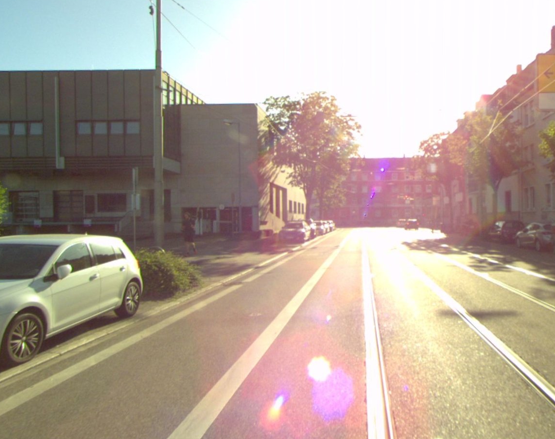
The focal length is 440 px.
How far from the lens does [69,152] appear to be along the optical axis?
39.1 m

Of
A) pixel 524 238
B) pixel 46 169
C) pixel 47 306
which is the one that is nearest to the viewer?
pixel 47 306

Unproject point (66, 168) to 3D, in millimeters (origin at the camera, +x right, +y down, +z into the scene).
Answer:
(-16183, -4048, 39306)

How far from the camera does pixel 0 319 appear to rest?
18.3 ft

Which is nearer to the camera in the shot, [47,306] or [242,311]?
[47,306]

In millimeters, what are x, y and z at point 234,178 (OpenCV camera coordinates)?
(-3303, -3570, 40462)

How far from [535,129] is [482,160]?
4.67 m

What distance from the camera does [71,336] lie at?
22.2ft

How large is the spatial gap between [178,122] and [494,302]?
122 feet

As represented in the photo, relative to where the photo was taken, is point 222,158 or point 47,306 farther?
point 222,158

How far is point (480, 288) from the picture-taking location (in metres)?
9.63

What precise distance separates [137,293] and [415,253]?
1369cm

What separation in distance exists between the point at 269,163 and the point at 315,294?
34.9 m

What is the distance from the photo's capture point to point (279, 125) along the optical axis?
35965mm

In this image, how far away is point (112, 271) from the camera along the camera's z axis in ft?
26.0

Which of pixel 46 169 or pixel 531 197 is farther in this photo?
pixel 46 169

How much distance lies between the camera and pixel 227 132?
4054 centimetres

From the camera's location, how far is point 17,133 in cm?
4874

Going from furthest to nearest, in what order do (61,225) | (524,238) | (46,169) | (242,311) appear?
(61,225) > (46,169) > (524,238) > (242,311)

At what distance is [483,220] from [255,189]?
20.2 m

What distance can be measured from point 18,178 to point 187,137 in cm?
1540

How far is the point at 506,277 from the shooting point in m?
11.0

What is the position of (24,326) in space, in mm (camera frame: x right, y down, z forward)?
(-2933, 1302, 6014)
